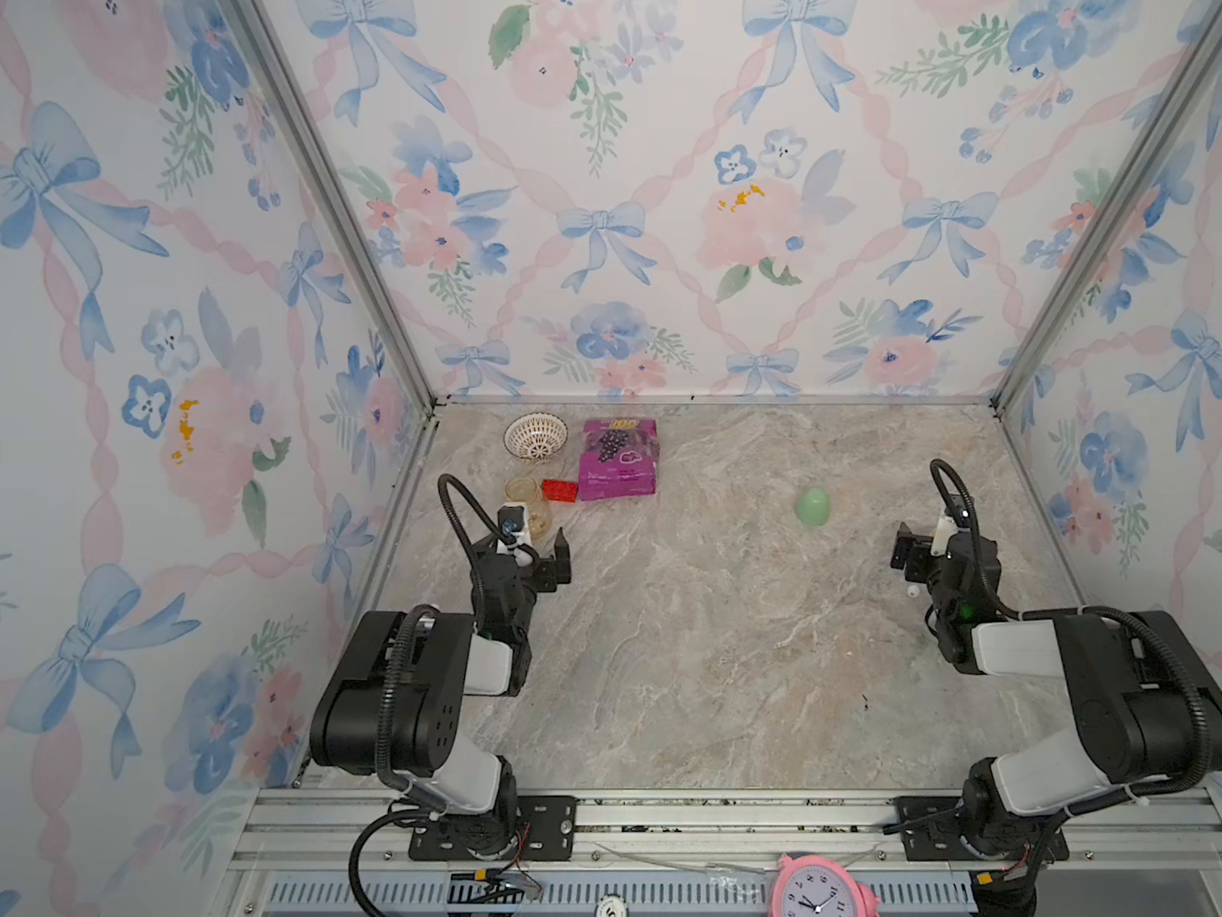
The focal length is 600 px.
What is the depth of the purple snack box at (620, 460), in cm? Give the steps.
Actual size: about 14.6 cm
Edges: (579, 460), (661, 460)
Apparent size = 661 - 579 = 82 px
Distance from the camera = focal length * actual size / apparent size = 600 * 14.6 / 82 = 106.8 cm
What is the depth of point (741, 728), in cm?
84.2
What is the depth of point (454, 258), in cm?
102.9
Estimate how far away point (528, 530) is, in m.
0.83
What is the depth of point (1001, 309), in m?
1.11
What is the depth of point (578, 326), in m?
1.14
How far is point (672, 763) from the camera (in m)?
0.81
